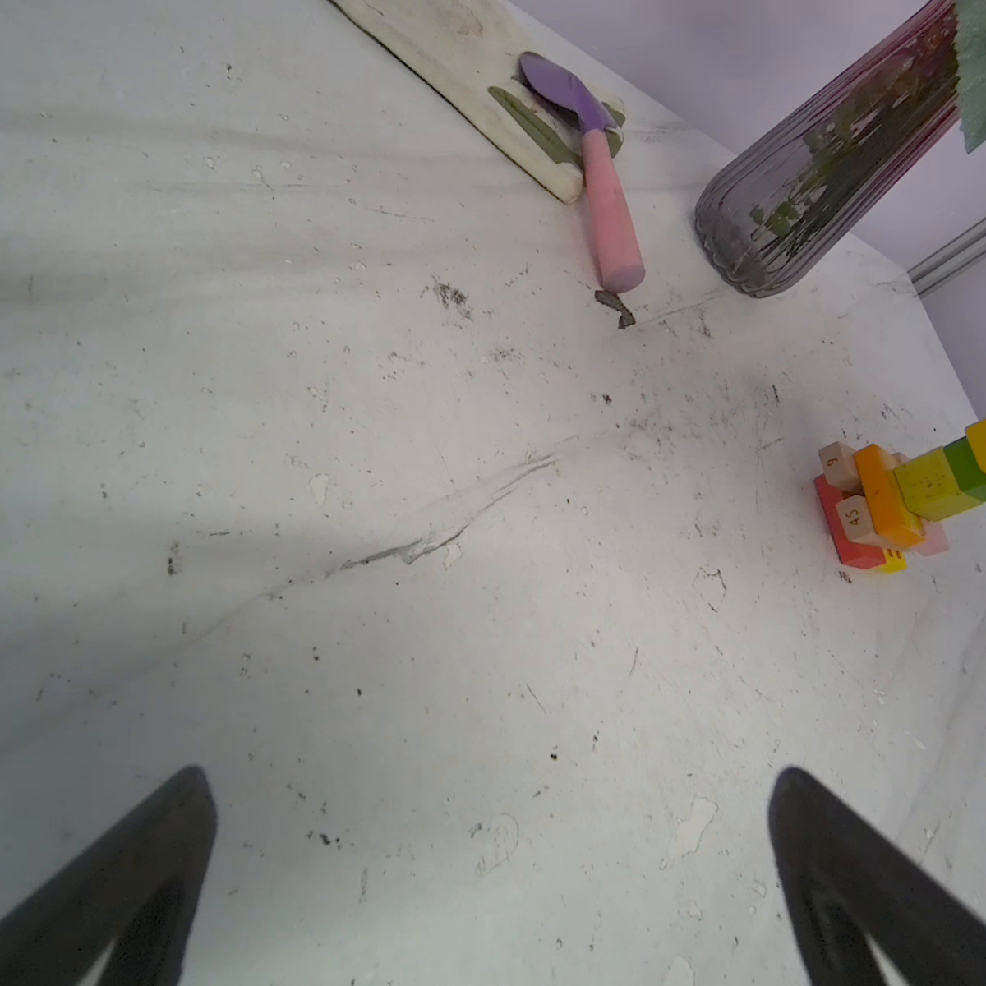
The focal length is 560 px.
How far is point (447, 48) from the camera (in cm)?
34.7
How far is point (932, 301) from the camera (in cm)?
76.7
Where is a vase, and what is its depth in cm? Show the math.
Pixel: (825, 171)
Opposite edges: (803, 104), (887, 191)
Span in pixels = sqrt((887 - 803)**2 + (191 - 104)**2) = 121 px
True span ~ 8.2 cm
Distance from the camera = focal length * true span / span in pixels = 560 * 8.2 / 121 = 38.0 cm
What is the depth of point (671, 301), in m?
0.39
